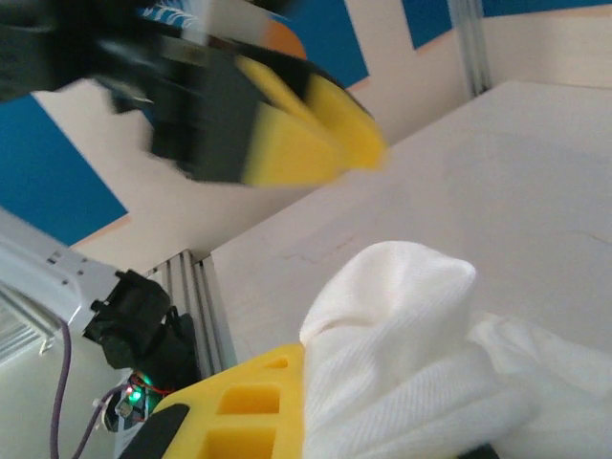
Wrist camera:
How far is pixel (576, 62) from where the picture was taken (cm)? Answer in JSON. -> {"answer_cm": 61.6}
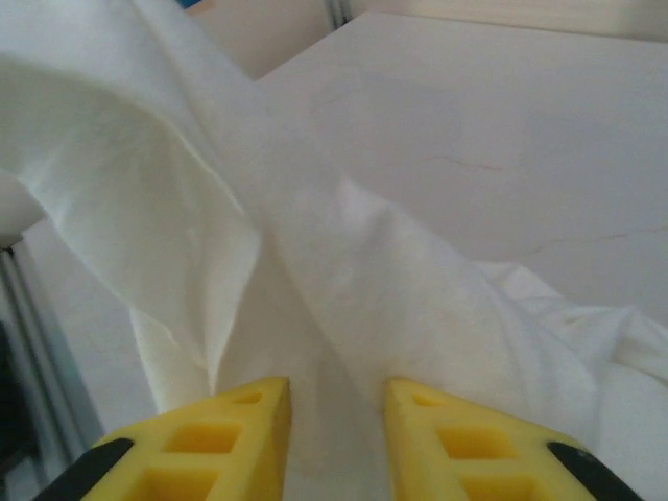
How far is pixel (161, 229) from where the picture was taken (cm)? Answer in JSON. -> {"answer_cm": 8.7}
